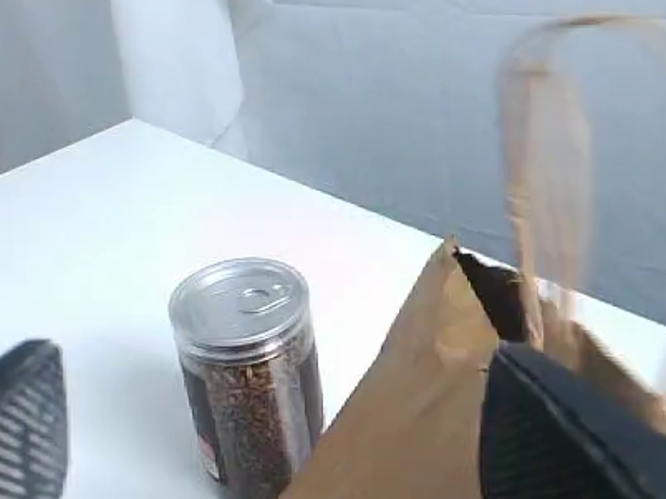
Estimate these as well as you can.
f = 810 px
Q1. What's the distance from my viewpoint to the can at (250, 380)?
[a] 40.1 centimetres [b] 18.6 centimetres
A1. a

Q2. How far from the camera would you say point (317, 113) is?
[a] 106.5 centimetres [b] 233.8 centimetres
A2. a

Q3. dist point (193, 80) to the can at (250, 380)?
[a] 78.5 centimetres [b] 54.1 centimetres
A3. a

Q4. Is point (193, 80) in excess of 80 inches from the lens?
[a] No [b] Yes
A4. a

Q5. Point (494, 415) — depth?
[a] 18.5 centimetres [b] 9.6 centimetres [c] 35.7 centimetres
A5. b

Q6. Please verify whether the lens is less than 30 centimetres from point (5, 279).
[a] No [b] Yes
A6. a

